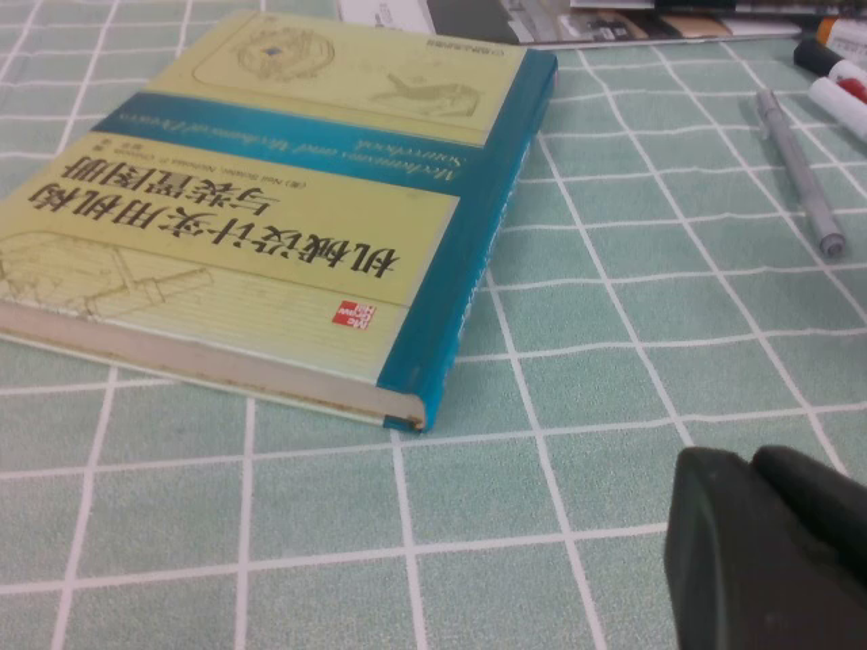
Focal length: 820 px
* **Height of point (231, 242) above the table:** 0.023 metres
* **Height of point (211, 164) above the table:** 0.025 metres
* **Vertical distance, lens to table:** 0.216 metres
